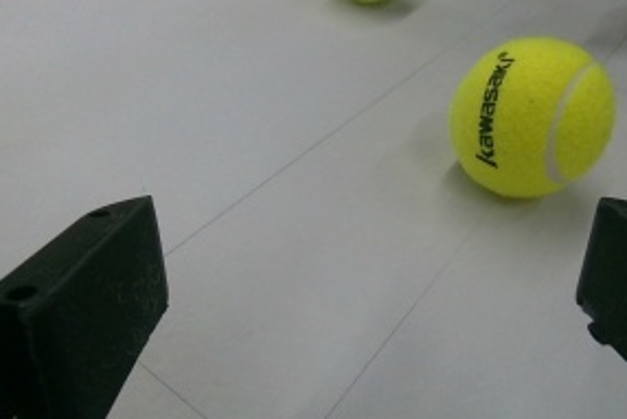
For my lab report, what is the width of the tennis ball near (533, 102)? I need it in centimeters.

6.4 centimeters

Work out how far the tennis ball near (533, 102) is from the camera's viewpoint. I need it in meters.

0.179 meters

